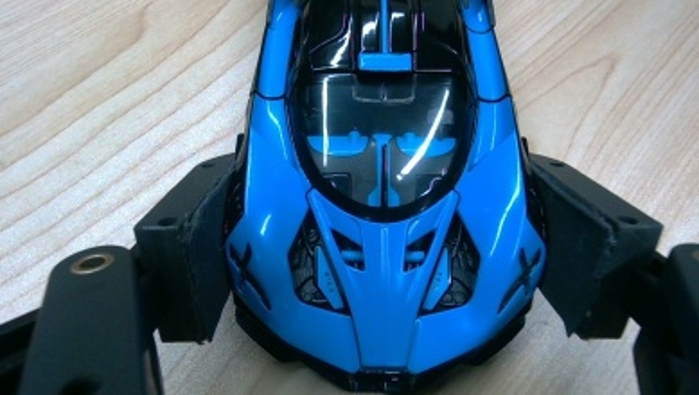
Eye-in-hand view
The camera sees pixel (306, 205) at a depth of 8.2 centimetres.
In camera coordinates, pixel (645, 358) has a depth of 6.8 centimetres.
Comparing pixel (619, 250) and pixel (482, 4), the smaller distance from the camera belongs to pixel (619, 250).
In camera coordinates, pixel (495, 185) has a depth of 8.3 centimetres.
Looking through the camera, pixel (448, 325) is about 7.5 centimetres away.
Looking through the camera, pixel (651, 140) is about 12.5 centimetres away.
